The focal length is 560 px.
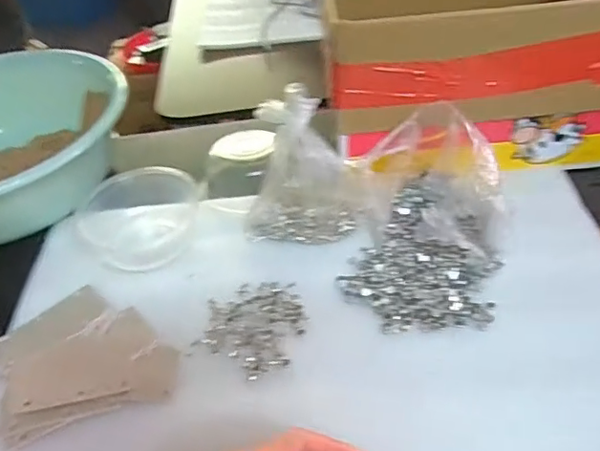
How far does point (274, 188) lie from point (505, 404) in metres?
0.266

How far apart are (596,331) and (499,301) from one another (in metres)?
0.071

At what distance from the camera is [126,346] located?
0.442m

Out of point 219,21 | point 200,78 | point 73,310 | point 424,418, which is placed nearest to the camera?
point 424,418

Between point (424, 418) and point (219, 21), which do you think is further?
point (219, 21)

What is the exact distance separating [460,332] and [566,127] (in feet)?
0.842

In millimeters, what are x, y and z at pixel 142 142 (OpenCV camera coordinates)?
(-209, -110, 748)

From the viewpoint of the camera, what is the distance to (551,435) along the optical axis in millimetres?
363

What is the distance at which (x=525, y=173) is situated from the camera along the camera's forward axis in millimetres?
561

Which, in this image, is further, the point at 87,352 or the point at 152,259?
the point at 152,259

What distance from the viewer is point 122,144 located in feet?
2.422

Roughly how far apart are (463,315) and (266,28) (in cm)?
74.3

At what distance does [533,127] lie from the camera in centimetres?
55.4

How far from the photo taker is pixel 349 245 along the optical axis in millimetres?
511

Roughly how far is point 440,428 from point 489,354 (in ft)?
0.223

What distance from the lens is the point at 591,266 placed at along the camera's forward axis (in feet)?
1.539

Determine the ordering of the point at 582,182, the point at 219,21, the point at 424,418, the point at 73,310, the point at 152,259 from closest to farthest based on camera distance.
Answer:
the point at 424,418, the point at 73,310, the point at 152,259, the point at 582,182, the point at 219,21

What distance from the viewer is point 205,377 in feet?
1.394

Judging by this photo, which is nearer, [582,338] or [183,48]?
[582,338]

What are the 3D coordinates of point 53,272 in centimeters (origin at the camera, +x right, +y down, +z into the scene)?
(-22.6, 4.3, 51.4)

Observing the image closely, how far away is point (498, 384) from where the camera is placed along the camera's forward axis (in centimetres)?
39.5

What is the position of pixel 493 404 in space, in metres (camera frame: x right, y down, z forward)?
(0.133, 0.123, 0.385)

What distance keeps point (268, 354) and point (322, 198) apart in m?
0.151
